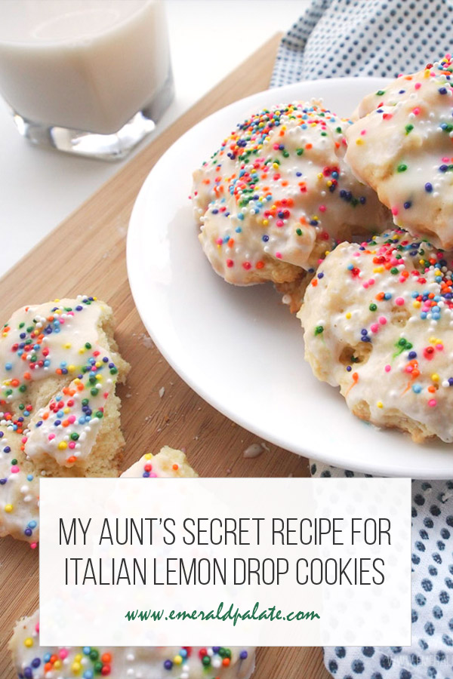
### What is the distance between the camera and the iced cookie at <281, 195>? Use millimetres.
~303 mm.

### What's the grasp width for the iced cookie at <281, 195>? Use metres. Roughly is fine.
~0.06 m.

